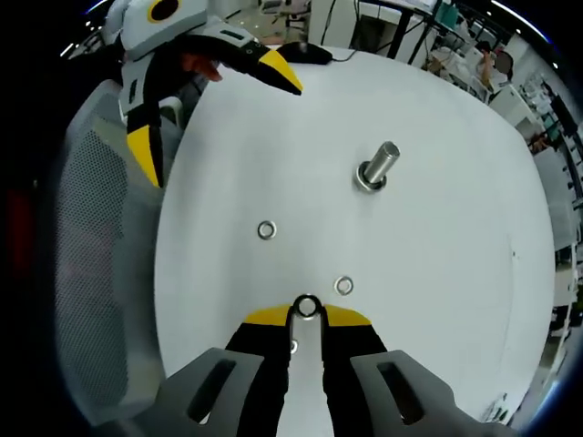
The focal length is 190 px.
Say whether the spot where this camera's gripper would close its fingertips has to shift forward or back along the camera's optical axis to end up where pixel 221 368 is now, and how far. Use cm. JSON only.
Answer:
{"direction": "back", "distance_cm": 7.8}

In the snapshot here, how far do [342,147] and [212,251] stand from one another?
19.0 cm

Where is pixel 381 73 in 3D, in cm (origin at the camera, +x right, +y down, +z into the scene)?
(16.8, -30.5, 28.0)

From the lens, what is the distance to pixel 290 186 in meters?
0.20

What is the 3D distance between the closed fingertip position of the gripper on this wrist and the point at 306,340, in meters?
0.07

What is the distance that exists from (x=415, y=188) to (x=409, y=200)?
2.3 centimetres

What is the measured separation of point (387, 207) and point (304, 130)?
0.452ft

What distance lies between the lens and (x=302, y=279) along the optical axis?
0.590ft

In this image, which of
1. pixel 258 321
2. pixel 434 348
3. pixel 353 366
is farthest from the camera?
pixel 434 348

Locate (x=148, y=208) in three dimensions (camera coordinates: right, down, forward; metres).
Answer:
(-0.200, -0.019, 0.198)

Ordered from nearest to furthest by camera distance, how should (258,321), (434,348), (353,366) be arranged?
1. (353,366)
2. (258,321)
3. (434,348)

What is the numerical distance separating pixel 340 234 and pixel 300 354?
13.0 cm

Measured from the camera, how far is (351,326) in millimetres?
80

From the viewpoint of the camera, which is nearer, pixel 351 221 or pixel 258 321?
pixel 258 321

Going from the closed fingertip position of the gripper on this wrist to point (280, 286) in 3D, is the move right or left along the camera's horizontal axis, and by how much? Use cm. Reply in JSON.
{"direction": "left", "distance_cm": 2.2}

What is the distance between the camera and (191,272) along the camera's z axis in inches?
6.97

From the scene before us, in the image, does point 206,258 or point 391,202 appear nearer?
point 206,258

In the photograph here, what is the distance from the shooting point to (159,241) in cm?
18.3

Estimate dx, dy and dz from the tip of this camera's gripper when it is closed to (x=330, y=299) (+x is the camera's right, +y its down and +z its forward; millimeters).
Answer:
(26, 14, 50)

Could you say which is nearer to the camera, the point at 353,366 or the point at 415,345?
the point at 353,366

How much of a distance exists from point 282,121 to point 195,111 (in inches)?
5.88

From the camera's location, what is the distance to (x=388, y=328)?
167 mm

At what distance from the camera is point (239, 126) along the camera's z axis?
0.23 meters

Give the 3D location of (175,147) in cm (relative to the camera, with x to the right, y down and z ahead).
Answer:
(-18.2, -11.0, 22.6)

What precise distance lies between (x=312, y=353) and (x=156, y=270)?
0.20m

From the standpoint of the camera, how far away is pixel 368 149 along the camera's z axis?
0.726 feet

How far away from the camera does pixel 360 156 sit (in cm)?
21.8
